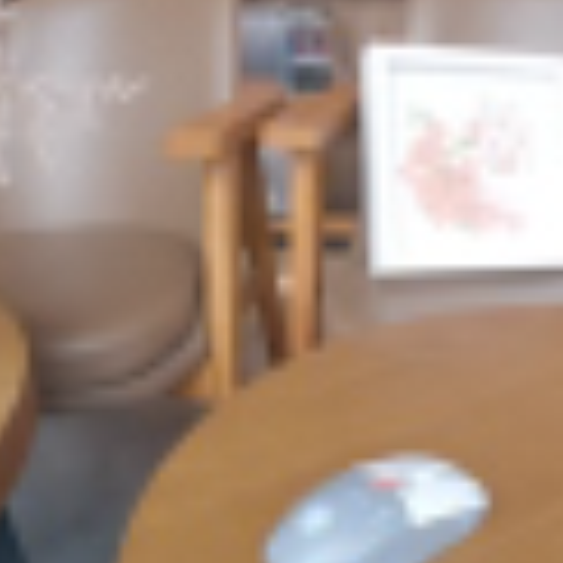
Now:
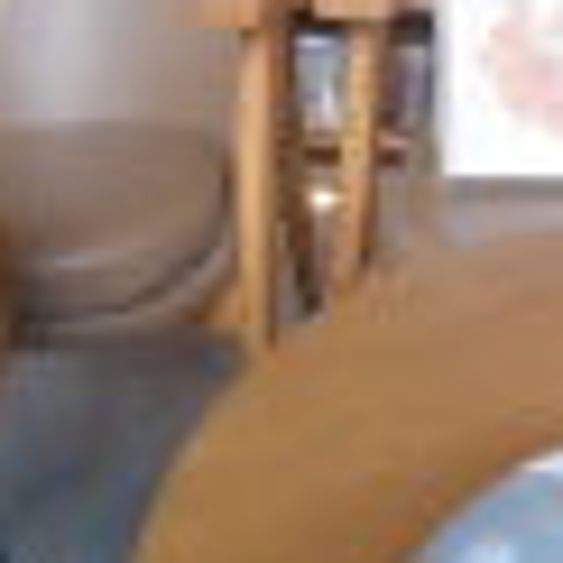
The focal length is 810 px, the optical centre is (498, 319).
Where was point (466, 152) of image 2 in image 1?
[390, 251]
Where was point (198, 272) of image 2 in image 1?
[179, 352]
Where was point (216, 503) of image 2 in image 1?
[177, 498]
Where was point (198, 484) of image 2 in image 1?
[167, 488]
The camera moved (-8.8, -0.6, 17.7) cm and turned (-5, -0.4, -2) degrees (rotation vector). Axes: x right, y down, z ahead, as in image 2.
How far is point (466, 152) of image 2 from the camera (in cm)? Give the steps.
Match in image 1: (390, 251)
Lens distortion: small
With the camera's turn undone = (390, 251) rotated by (5, 0.4, 2) degrees = (398, 176)
Disparity in x = 398 - 466 = -68 px
Pixels from centre = 398 - 498 = -100 px
Depth = (focal length × move right - pixels from centre × move ahead) / disparity = (810 × (-8.8) - (-100) × 17.7) / (-68) = (-7128 - (-1770)) / (-68) = -5358 / (-68) = 78.8 cm
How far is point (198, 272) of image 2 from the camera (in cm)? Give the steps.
Match in image 1: (179, 352)
Lens distortion: too large to triangulate
Depth ≈ 75.3 cm
